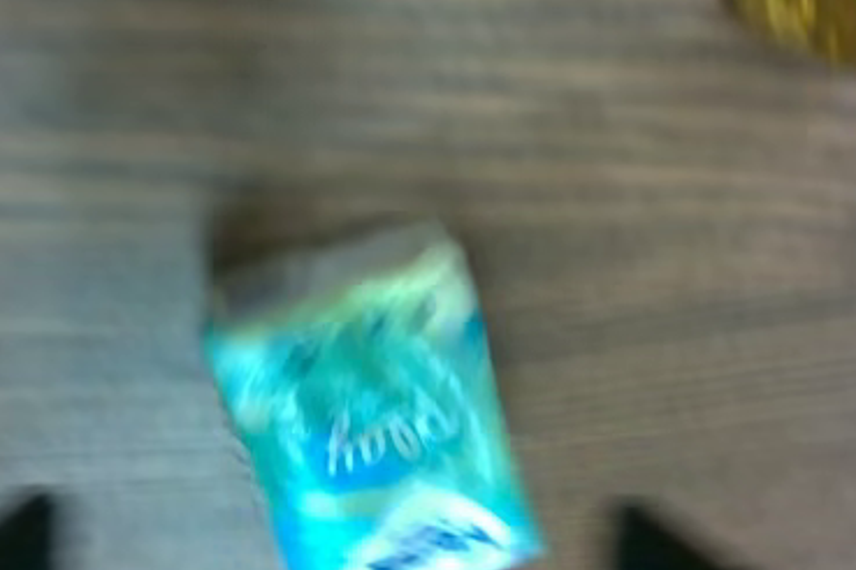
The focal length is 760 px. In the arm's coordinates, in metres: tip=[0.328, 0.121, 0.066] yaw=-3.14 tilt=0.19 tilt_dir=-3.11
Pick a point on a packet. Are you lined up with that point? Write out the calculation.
Packet: pixel (349, 357)
Where the gripper would land: (308, 342)
Error right in the image: about 0.007 m
Error up in the image: about -0.004 m
Image right, in the arm's axes = (cos(yaw), sin(yaw)) = (cos(-3.14), sin(-3.14)) = (-1.000, -0.002)
Image up, in the arm's axes = (-sin(yaw), cos(yaw)) = (0.002, -1.000)
Move = error right * image right + error up * image up = 0.007 * (-1.000, -0.002) + (-0.004) * (0.002, -1.000) = (-0.007, 0.004) m
Goal = tip + move = (0.328, 0.121) + (-0.007, 0.004) = (0.321, 0.125) m
Distance to move = sqrt((-0.007)^2 + 0.004^2) = 0.008 m
Lined up (within 0.02 m)? 0.008 < 0.02, so yes
